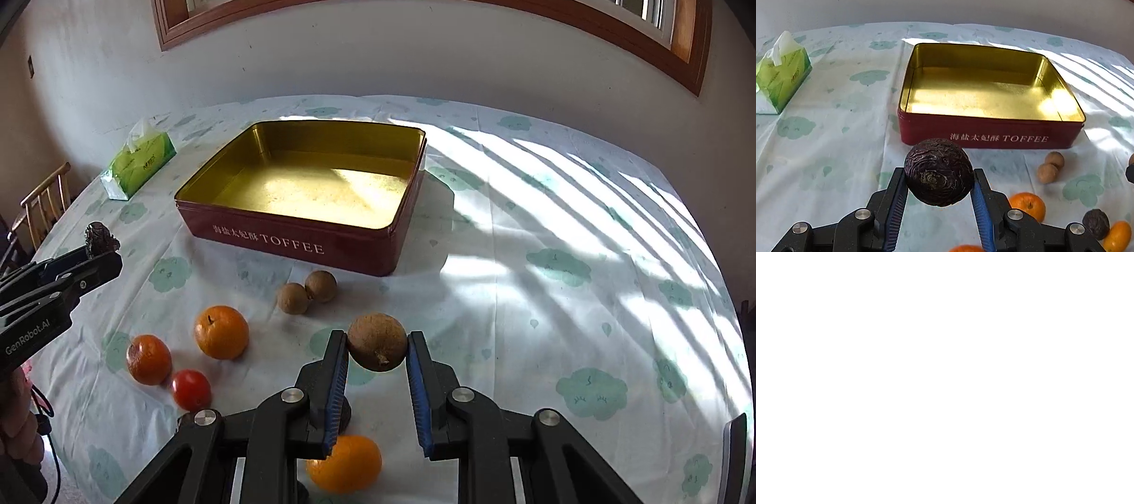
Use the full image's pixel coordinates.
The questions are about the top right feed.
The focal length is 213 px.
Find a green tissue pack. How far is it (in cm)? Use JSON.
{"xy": [776, 79], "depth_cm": 27.1}
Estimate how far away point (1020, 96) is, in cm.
33.0
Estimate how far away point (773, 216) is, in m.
0.166
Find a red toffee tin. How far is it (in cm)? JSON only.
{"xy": [989, 138], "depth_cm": 23.5}
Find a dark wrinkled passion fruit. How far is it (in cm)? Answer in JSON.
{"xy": [939, 177], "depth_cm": 10.4}
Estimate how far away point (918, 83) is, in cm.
34.2
